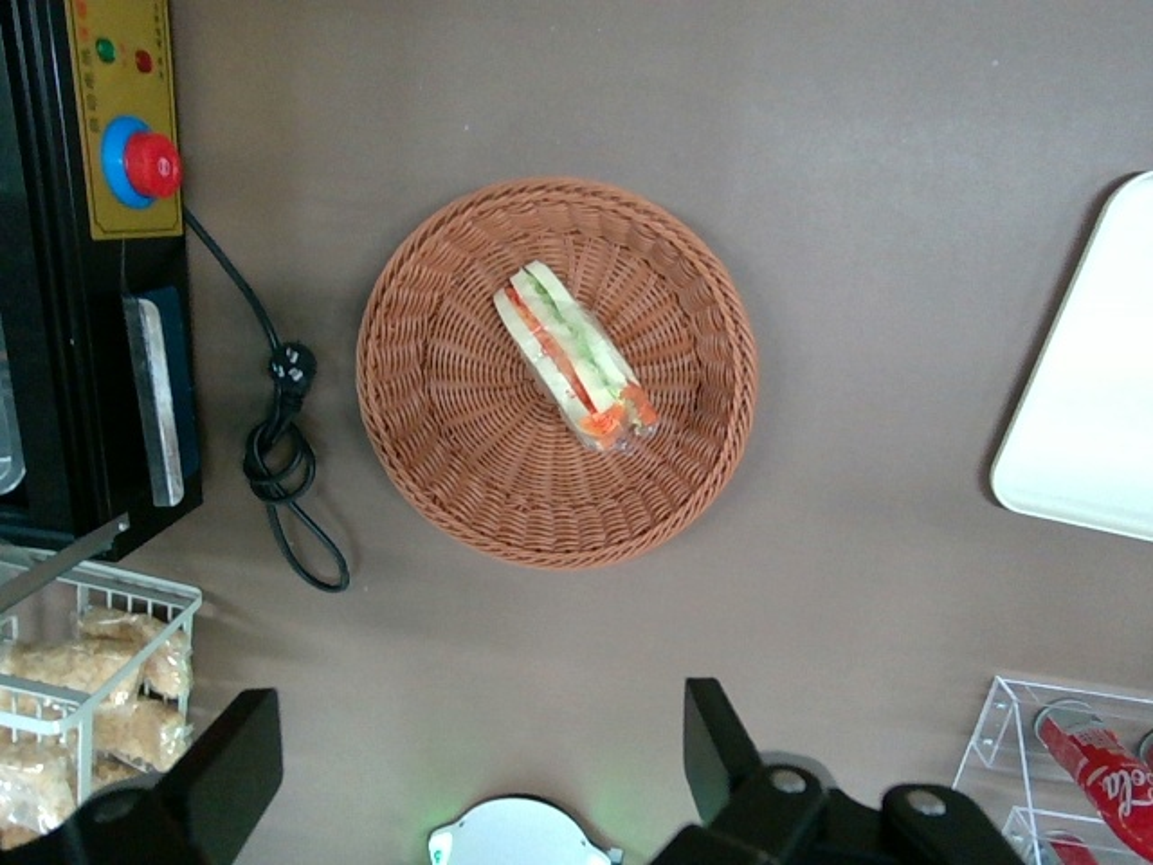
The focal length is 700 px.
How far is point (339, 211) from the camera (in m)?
0.538
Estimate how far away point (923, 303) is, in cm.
52.7
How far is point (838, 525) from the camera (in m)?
0.589
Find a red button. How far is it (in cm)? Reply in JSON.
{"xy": [154, 170], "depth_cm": 46.5}
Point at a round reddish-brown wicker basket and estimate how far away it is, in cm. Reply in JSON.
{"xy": [478, 449], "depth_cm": 57.4}
